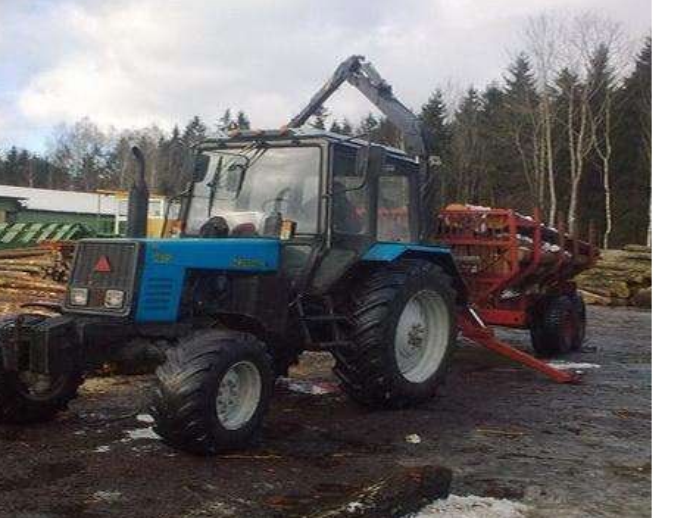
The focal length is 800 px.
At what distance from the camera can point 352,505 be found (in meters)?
2.96

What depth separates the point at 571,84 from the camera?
12.7 feet

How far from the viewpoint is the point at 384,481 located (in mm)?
3250

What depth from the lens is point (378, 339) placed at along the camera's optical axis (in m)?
4.92

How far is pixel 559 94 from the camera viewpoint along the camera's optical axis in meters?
3.93

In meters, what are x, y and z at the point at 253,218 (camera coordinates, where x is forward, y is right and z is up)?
(4.86, -0.55, 0.25)

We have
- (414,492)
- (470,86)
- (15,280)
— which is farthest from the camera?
(15,280)

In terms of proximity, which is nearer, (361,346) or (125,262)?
(125,262)

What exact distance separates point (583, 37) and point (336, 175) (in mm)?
1805

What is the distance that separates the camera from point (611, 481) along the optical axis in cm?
375

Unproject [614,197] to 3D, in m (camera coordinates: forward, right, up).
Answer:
(3.89, 1.27, 0.29)

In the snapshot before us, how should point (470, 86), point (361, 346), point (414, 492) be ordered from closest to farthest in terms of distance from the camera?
point (414, 492), point (470, 86), point (361, 346)

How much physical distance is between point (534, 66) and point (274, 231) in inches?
71.1

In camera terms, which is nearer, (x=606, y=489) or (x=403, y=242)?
(x=606, y=489)

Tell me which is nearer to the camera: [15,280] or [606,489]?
[606,489]

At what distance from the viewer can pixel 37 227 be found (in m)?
5.20

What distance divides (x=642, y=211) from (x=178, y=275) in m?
2.25

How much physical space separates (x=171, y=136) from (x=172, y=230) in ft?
3.21

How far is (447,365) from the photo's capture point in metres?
5.61

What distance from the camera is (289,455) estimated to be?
4116 millimetres

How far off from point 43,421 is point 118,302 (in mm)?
923

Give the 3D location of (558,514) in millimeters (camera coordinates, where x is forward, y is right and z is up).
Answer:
(3374, 887, -1063)

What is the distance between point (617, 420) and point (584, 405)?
0.52 meters
